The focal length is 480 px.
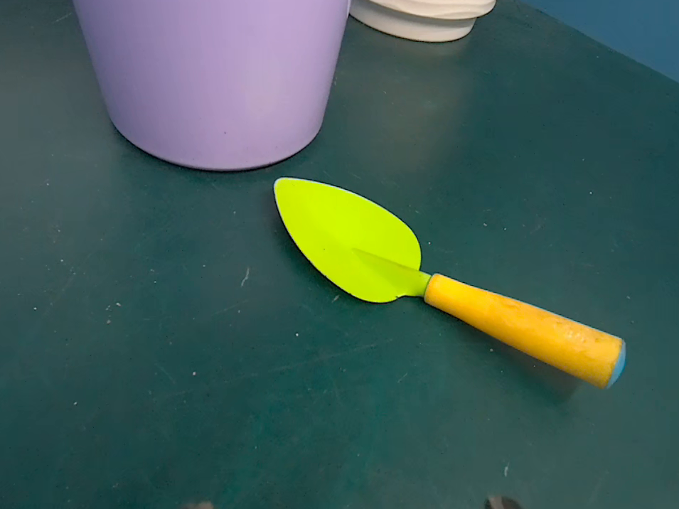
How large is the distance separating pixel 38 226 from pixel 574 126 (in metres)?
0.406

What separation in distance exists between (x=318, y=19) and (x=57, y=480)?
234mm

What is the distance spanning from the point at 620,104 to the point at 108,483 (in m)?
0.495

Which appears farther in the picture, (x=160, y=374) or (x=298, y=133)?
(x=298, y=133)

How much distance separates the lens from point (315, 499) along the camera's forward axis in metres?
0.196

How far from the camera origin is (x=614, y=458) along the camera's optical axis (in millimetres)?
226

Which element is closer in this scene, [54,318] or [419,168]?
[54,318]

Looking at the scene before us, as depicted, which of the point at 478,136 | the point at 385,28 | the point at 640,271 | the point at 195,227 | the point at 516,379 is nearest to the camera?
the point at 516,379

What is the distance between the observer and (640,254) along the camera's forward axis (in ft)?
1.042

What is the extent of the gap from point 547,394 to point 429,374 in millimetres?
61

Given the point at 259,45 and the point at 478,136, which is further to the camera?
the point at 478,136

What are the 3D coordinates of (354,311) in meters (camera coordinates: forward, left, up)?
(0.254, -0.008, -0.028)

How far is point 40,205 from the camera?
10.53 inches

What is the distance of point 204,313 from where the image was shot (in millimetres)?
240

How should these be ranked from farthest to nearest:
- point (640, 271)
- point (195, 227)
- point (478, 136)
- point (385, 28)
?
point (385, 28) → point (478, 136) → point (640, 271) → point (195, 227)

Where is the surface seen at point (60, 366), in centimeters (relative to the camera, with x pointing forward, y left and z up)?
(21.4, 12.1, -4.5)

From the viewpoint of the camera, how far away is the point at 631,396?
0.248 m

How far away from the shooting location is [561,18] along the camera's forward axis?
1.974 ft

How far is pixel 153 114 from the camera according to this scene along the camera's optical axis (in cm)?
28.1

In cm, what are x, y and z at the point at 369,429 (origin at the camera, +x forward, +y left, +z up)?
(21.7, -1.4, -7.2)

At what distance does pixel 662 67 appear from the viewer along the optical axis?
0.551m

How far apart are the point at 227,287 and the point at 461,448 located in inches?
5.31

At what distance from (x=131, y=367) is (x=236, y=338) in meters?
0.047
